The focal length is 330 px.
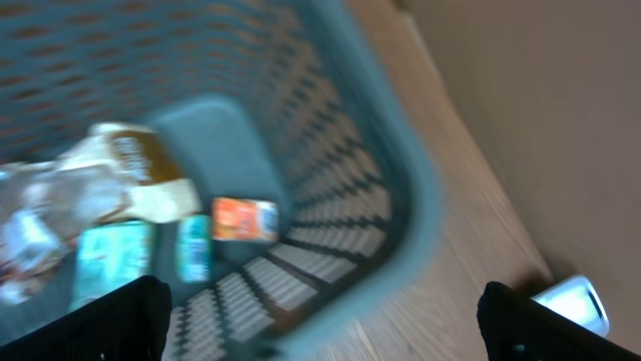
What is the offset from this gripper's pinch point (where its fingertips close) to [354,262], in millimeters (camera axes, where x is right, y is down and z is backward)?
(25, 27, -151)

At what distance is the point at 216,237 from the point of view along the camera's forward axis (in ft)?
1.281

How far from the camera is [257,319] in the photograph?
0.232m

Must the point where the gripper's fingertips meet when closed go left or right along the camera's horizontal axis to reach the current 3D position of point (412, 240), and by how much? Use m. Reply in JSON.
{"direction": "right", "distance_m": 0.062}

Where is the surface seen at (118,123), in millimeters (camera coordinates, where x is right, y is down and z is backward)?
(-231, -65, -367)

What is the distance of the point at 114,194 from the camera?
361 mm

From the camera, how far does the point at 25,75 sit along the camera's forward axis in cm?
26.5

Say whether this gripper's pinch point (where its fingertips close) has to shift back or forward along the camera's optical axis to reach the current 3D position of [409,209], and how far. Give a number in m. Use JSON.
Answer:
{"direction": "forward", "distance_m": 0.138}

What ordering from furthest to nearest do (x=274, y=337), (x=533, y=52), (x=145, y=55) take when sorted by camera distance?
(x=533, y=52) > (x=145, y=55) > (x=274, y=337)

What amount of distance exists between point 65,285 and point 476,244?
0.608 metres

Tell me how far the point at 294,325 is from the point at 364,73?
17.6 cm

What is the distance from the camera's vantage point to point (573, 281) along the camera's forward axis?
53.7cm

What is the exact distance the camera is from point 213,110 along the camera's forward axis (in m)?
0.444

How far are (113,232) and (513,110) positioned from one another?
2.043ft

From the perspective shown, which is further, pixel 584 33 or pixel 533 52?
pixel 533 52

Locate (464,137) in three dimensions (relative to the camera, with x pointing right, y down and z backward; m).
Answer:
(0.273, -0.083, -0.622)

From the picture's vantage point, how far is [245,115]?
450 millimetres

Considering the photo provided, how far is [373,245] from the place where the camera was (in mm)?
252

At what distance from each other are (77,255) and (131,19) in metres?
0.268

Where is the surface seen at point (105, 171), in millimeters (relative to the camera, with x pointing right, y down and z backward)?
(-234, -10, -350)

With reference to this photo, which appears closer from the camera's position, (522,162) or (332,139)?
(332,139)

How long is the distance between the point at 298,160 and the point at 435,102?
35.7 cm

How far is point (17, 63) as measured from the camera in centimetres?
25.1

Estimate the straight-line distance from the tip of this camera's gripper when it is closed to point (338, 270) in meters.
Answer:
0.157

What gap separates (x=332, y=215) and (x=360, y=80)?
6.18 inches

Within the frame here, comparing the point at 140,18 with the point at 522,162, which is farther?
the point at 522,162

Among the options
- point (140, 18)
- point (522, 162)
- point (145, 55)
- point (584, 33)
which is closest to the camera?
point (140, 18)
